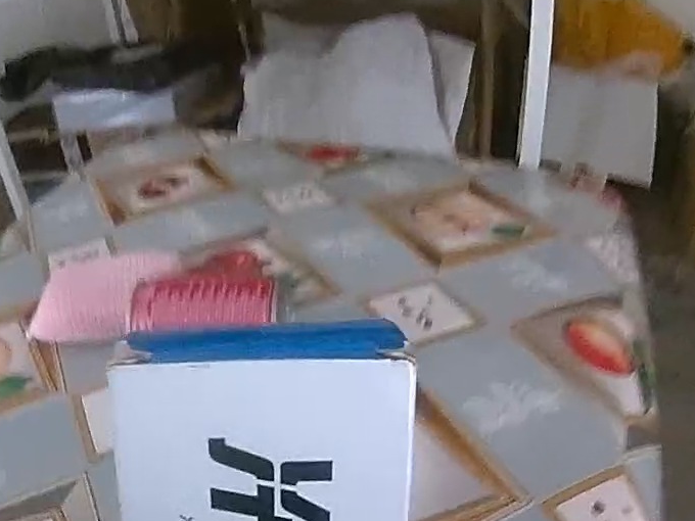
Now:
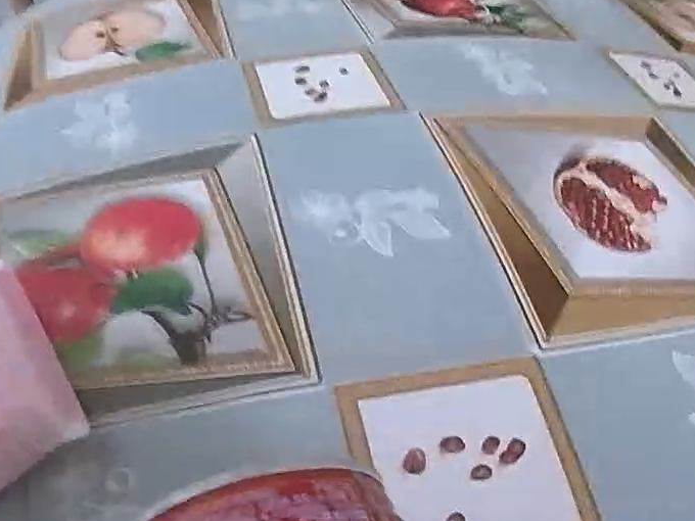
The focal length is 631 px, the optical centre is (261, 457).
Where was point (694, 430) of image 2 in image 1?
out of view
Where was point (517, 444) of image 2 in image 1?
out of view
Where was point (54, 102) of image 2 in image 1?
out of view
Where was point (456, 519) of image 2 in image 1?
out of view
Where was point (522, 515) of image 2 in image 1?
out of view
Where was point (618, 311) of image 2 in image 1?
out of view
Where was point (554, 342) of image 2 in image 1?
out of view
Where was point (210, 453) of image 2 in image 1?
out of view
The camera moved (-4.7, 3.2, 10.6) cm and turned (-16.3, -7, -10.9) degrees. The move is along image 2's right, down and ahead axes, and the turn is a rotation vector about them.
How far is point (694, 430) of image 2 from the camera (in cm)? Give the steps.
Same point in image 1: out of view, so can't triangulate
Depth by eye: about 16.9 cm
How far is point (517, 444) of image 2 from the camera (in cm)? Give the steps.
Same point in image 1: out of view, so can't triangulate
Depth by eye: about 17.7 cm
